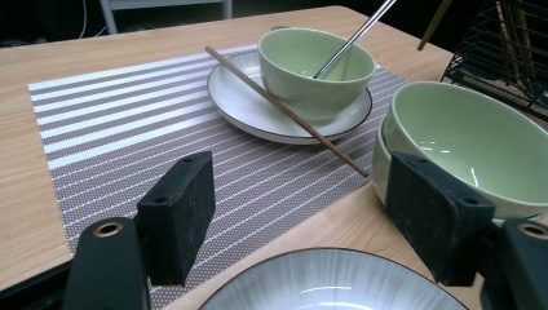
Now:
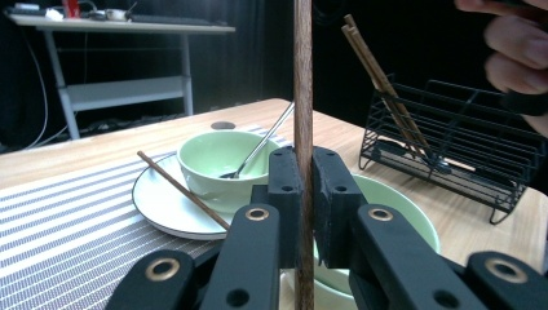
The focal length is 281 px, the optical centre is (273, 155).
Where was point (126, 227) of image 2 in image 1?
[202, 123]
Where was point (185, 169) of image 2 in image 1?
[270, 67]
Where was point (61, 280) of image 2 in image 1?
[150, 165]
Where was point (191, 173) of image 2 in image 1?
[277, 70]
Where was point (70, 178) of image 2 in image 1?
[137, 71]
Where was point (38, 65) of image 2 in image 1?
out of view
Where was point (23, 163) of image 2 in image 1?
[89, 51]
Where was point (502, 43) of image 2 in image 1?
out of view
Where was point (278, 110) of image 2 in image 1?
[346, 18]
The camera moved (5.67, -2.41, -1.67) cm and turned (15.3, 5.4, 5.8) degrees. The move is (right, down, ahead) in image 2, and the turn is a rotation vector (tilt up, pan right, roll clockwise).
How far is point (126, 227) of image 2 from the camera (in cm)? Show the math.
Same point in image 1: (202, 123)
Lens distortion: small
With the camera's turn undone = (202, 123) rotated by (-15.3, -5.4, -5.8) degrees = (173, 208)
Shift in x = 173 - 126 = 47 px
Pixels from centre = 173 - 273 = -100 px
Depth = (focal length * move right - pixels from centre * move ahead) / shift = (281 * 5.67 - (-100) * (-1.67)) / 47 = (1593.27 - 167) / 47 = 1426.27 / 47 = 30.3 cm
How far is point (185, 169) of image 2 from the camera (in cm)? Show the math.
Same point in image 1: (270, 67)
Lens distortion: small
With the camera's turn undone = (270, 67) rotated by (-15.3, -5.4, -5.8) degrees = (239, 146)
Shift in x = 239 - 185 = 54 px
Pixels from centre = 239 - 273 = -34 px
Depth = (focal length * move right - pixels from centre * move ahead) / shift = (281 * 5.67 - (-34) * (-1.67)) / 54 = (1593.27 - 56.78) / 54 = 1536.49 / 54 = 28.5 cm
